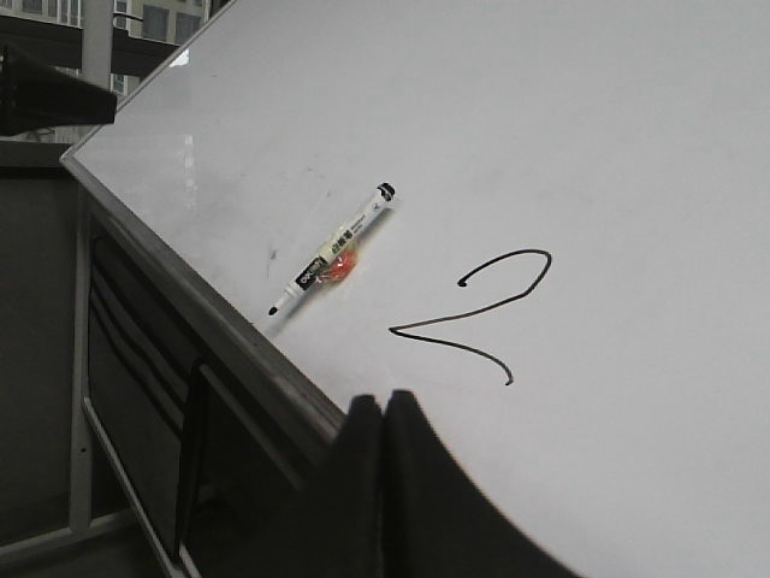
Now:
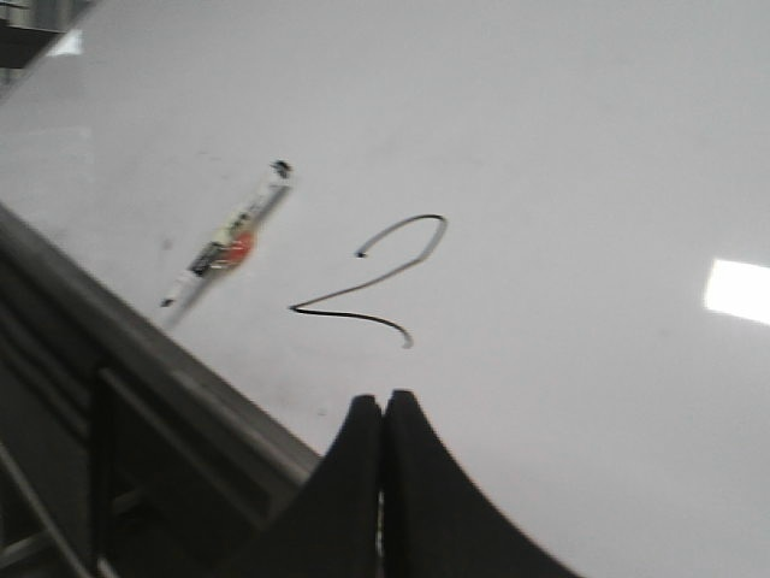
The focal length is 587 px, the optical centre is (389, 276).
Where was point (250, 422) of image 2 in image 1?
hidden
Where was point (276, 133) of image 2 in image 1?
[382, 154]
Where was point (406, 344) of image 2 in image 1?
[506, 381]
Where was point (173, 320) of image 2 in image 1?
[277, 329]
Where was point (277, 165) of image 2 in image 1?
[382, 187]
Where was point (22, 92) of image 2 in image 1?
[143, 97]
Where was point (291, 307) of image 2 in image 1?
[391, 329]
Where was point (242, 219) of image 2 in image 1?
[344, 237]
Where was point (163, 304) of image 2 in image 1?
[268, 312]
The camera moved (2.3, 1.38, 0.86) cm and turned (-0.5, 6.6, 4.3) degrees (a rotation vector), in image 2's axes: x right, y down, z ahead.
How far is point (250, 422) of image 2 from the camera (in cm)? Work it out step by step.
Same point in image 1: hidden, so can't triangulate
Depth by eye ≈ 36.6 cm
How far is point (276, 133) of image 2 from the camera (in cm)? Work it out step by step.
Same point in image 1: (382, 154)
Lens distortion: small
Without the rotation = (382, 154) rotated by (0.5, -6.6, -4.3) degrees = (304, 151)
Shift in x = 304 - 276 = 28 px
Pixels from centre = 304 - 389 = -85 px
Depth = (focal length · move right - pixels from centre · move ahead) / shift = (587 · 2.3 - (-85) · 0.86) / 28 = (1350.1 - (-73.1)) / 28 = 1423.2 / 28 = 50.8 cm
